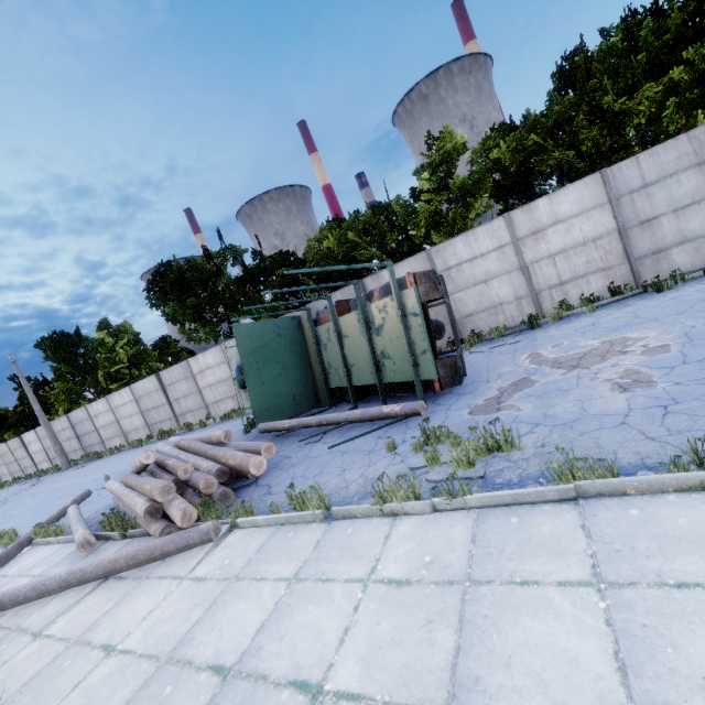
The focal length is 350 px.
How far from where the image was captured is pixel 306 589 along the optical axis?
3762 mm

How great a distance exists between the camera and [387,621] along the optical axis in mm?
3002

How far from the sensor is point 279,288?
20.2 meters

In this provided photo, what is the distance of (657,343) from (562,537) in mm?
5216

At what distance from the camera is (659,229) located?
1027 cm

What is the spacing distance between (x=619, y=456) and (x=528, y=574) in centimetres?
189

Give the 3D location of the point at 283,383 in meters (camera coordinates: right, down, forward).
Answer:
(-2.28, 1.04, 11.65)

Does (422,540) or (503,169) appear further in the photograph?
(503,169)

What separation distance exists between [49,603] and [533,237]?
47.9 ft

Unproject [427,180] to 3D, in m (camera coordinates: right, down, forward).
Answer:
(2.91, -6.65, 13.59)

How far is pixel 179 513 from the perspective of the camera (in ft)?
18.8

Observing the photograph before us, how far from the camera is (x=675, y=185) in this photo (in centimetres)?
995

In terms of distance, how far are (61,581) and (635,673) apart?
25.7 ft

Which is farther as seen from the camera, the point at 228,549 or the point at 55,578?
the point at 55,578

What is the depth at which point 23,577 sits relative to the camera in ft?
24.5

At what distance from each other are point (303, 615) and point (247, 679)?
0.64 meters

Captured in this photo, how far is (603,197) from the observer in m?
10.5

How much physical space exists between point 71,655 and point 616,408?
24.9ft

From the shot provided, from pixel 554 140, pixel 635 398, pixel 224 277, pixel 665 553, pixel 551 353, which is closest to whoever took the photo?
pixel 665 553

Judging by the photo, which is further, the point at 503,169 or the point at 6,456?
the point at 6,456

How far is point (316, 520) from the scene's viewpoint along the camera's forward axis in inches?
195

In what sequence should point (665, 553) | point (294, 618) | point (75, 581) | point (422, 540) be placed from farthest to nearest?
point (75, 581) → point (422, 540) → point (294, 618) → point (665, 553)

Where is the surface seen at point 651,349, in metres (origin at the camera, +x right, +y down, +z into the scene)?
(5.27, -0.05, 6.21)
